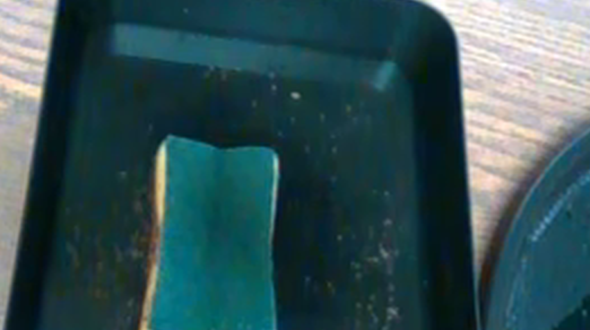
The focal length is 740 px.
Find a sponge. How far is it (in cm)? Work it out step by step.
Position in the image: (209, 315)
Endpoints: (151, 245), (270, 257)
Size in the image = √((270 − 151)² + (257 − 245)²) = 120 px
True size ≈ 4.9 cm
Distance = focal length × true size / size in the image = 740 × 4.9 / 120 = 30.2 cm
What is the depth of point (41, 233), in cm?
31.4
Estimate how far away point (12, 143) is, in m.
0.336
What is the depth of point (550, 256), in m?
0.357
